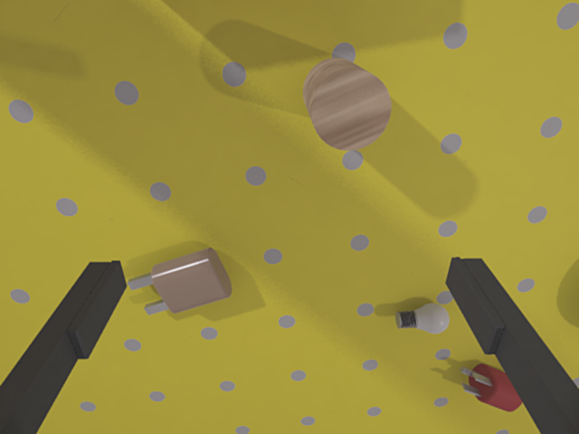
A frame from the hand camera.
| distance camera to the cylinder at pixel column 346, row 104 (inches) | 6.4 |
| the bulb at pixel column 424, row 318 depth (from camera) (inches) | 10.4 |
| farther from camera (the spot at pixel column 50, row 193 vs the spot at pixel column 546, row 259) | spot at pixel column 546, row 259 |
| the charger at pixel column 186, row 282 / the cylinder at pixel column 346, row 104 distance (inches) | 5.7 |
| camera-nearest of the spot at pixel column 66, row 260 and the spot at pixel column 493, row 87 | spot at pixel column 493, row 87 |
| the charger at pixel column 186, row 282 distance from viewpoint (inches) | 9.4 |
